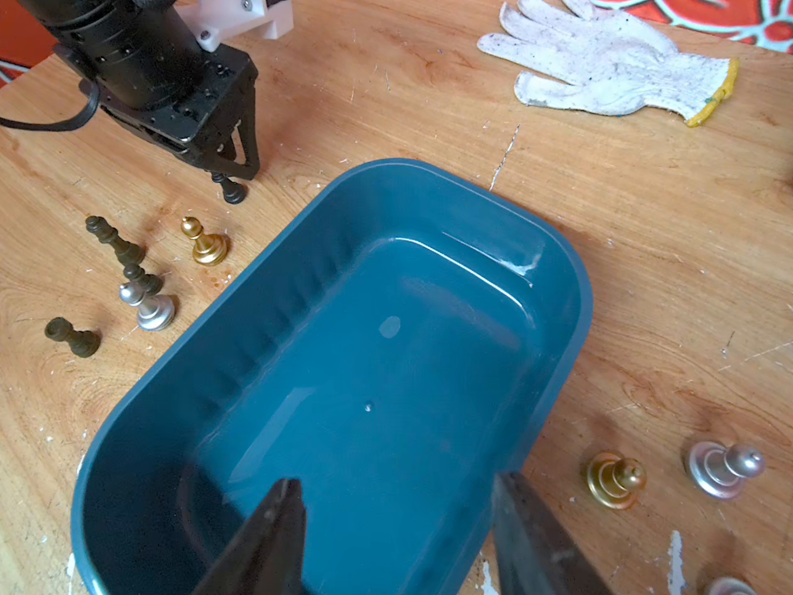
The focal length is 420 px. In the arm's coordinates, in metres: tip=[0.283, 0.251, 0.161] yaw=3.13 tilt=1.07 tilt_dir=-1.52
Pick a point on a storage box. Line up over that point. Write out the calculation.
Storage box: at (575, 316)
Going straight down, the gripper lands at: (428, 536)
Offset right in the picture ≈ 0.077 m
Offset up in the picture ≈ 0.083 m
Picture right, in the arm's axes = (cos(yaw), sin(yaw)) = (cos(3.13), sin(3.13)) = (-1.000, 0.012)
Picture up, in the arm's axes = (-sin(yaw), cos(yaw)) = (-0.012, -1.000)
Move = offset right · picture right + offset up · picture up = 0.077 · (-1.000, 0.012) + 0.083 · (-0.012, -1.000) = (-0.078, -0.082) m
New position = tip + move = (0.283, 0.251) + (-0.078, -0.082) = (0.205, 0.169) m
Length of the move = √((-0.078)² + (-0.082)²) = 0.113 m
Lined up before the move (within 0.02 m)? 0.113 ≥ 0.02, so no
